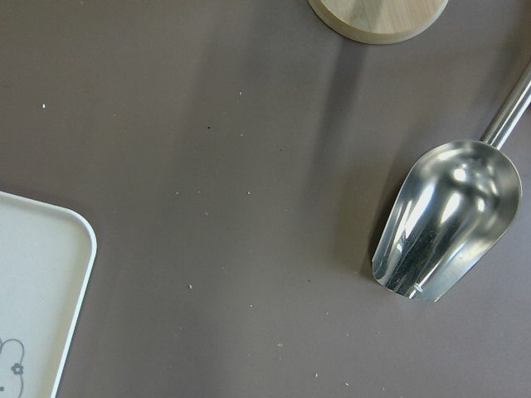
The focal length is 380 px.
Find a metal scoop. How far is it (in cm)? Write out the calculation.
Location: (458, 201)
Endpoints: (431, 150), (509, 225)
Apparent size = sqrt((509 - 431)^2 + (225 - 150)^2) = 108 px
Physical size ≈ 9.0 cm
Depth = focal length * physical size / apparent size = 380 * 9.0 / 108 = 31.7 cm
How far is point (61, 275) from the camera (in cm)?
33.7
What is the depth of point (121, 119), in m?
0.35
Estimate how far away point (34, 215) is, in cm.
33.9
